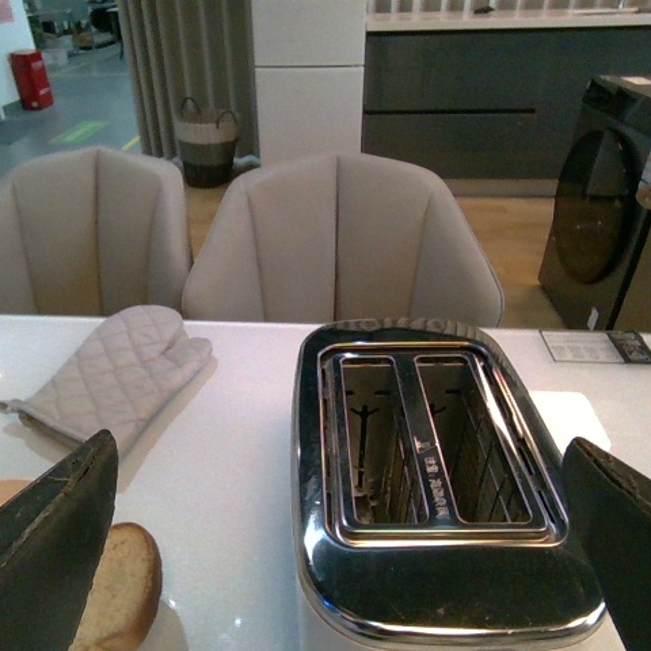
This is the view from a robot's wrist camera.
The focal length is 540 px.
(1) Which way should a virtual pan shift the view, right or left, so that the toaster drifts toward the edge?
Solution: left
(2) After exchanging the two side halves of this picture, would the left half contain the toaster?
Solution: yes
